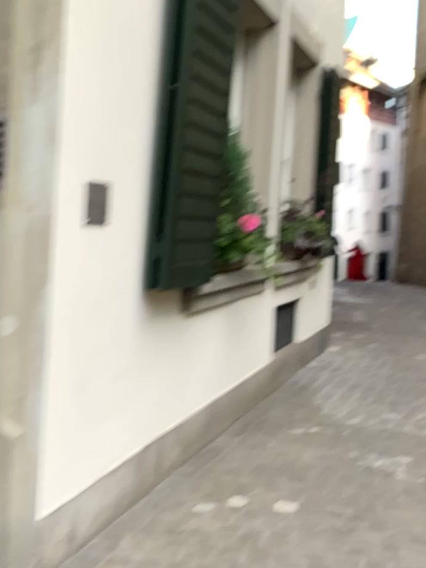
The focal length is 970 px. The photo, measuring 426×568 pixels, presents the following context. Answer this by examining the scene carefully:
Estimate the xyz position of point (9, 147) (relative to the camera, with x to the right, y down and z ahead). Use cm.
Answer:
(-59, -40, 286)

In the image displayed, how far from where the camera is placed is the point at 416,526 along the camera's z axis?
12.4ft

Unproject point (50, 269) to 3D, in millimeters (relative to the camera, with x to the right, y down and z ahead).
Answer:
(-495, -44, 2994)

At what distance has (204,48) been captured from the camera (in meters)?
3.84

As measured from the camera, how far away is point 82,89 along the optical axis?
303cm

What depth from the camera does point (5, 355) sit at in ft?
9.64

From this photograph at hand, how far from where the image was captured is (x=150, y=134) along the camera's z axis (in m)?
3.61

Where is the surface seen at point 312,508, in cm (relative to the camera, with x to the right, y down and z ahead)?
(40, 91, 393)

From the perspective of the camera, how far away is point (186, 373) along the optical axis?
13.7 ft

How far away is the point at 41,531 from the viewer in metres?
3.13

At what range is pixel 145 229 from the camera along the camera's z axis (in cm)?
365

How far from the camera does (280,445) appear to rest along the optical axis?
15.8ft
